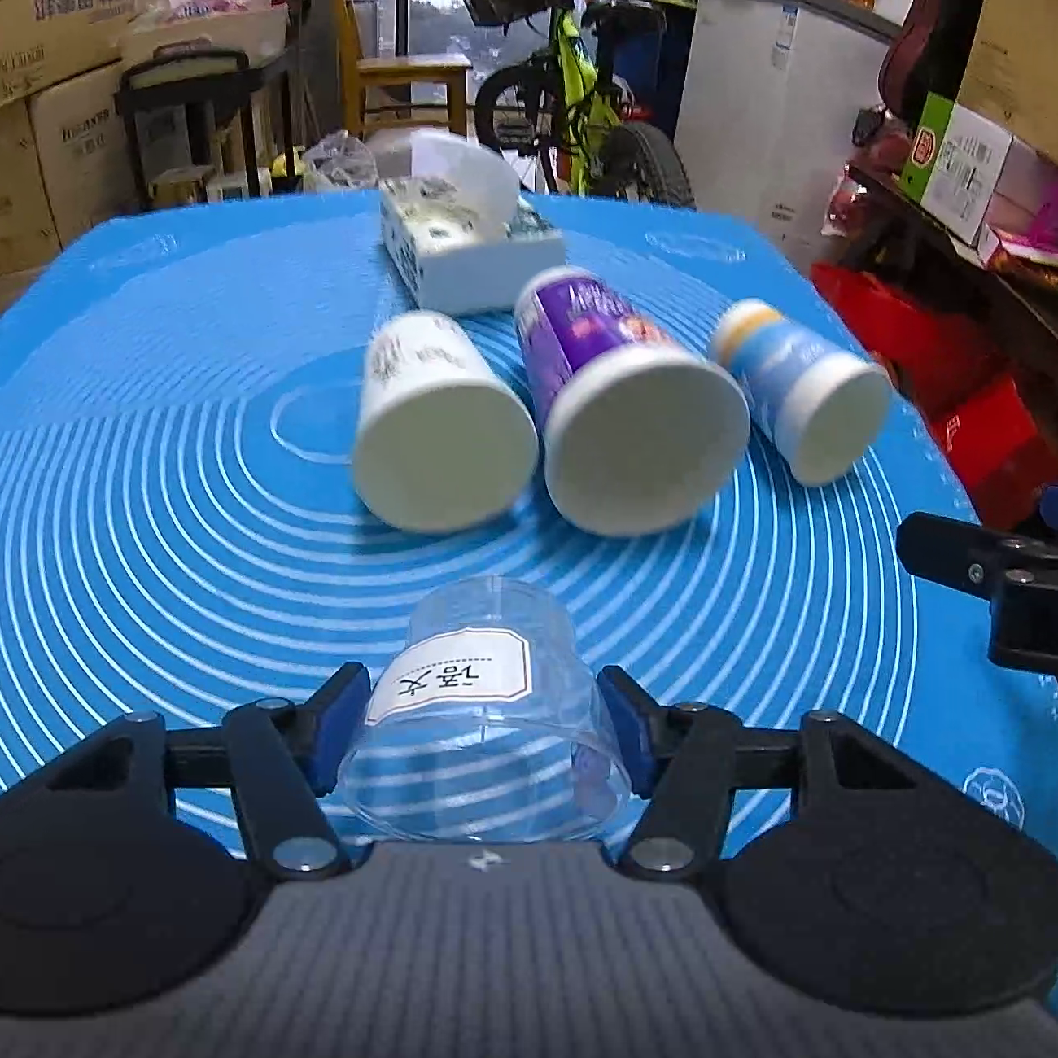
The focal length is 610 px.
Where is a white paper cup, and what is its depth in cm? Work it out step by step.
Pixel: (446, 446)
Edge pixels: (359, 414), (536, 436)
Size in pixels = sqrt((536 - 359)**2 + (436 - 414)**2) = 178 px
Actual size ~ 6.3 cm
Distance = focal length * actual size / size in pixels = 610 * 6.3 / 178 = 21.6 cm
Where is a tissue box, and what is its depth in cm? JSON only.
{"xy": [460, 269], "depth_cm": 31.5}
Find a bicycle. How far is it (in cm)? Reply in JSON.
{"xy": [640, 163], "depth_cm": 62.3}
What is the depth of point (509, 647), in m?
0.119
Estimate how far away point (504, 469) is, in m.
0.222
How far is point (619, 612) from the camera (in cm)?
21.9
